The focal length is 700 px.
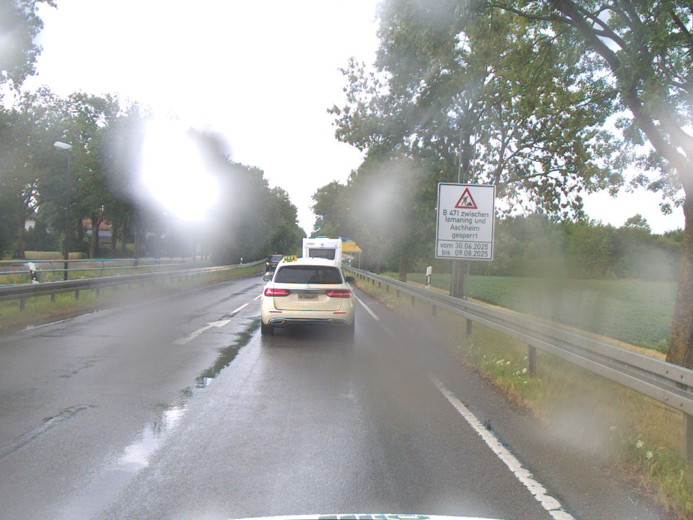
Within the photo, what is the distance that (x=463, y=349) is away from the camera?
11067 mm

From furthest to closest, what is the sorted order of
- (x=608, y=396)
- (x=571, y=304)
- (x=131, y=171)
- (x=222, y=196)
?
(x=222, y=196) → (x=131, y=171) → (x=571, y=304) → (x=608, y=396)

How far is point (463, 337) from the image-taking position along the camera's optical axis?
12841 millimetres

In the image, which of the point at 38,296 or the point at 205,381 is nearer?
the point at 205,381

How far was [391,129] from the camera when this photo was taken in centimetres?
2847

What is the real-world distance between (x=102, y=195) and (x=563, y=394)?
2143 inches

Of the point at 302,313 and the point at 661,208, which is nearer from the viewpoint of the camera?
the point at 302,313

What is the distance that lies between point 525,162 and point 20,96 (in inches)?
1561

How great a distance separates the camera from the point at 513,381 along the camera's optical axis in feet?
26.6

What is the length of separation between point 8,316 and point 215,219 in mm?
60948

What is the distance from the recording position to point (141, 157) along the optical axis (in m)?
54.4

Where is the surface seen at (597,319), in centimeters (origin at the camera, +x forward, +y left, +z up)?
(3428, -1222, -275)

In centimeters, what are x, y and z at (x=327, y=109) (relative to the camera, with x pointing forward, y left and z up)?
(3146, 88, 646)

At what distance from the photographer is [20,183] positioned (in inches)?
2151

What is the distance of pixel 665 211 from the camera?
16.7 meters

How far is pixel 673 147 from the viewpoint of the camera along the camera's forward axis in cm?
1111

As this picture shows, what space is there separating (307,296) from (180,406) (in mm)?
5676

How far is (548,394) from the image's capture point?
749cm

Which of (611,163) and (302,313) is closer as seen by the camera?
(302,313)

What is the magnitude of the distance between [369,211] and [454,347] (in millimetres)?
35004

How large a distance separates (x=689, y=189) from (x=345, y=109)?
2074 cm

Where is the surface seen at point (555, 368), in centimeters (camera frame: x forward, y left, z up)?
(1028, -306, -152)

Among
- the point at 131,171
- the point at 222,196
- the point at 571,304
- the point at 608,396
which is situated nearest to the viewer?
the point at 608,396
